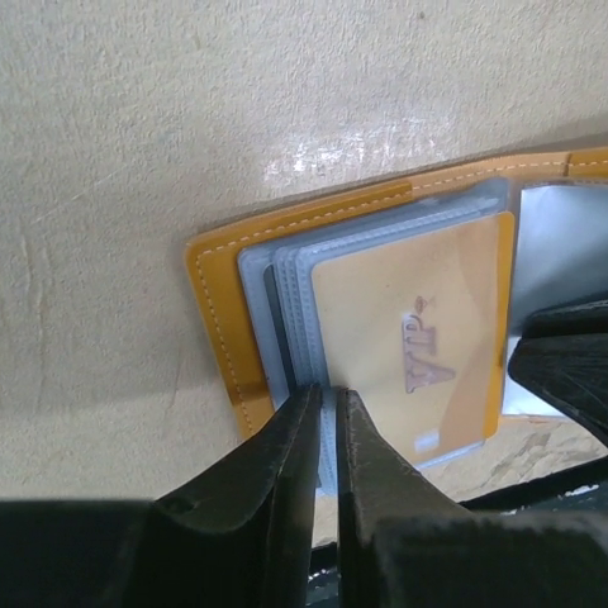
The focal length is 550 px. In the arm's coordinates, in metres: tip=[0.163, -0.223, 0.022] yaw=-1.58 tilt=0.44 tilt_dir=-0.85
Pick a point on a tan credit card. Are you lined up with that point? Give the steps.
Tan credit card: at (413, 294)
Going straight down, the gripper lands at: (311, 363)
Offset right in the image: about 0.023 m
Offset up in the image: about 0.029 m
Image right, in the arm's axes = (cos(yaw), sin(yaw)) = (cos(-1.58), sin(-1.58)) = (-0.009, -1.000)
Image up, in the arm's axes = (-sin(yaw), cos(yaw)) = (1.000, -0.009)
Move = offset right * image right + offset up * image up = 0.023 * (-0.009, -1.000) + 0.029 * (1.000, -0.009) = (0.029, -0.023) m
Target = tip + move = (0.163, -0.223) + (0.029, -0.023) = (0.192, -0.246) m
Length of the move = sqrt(0.029^2 + (-0.023)^2) = 0.037 m
Lined up (within 0.02 m)? 0.037 >= 0.02, so no
